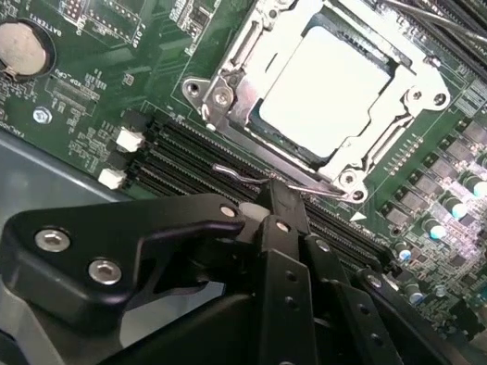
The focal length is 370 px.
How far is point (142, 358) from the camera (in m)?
0.062
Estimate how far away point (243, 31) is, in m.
0.147
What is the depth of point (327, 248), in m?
0.124
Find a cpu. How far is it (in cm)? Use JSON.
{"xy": [329, 88], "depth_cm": 15.5}
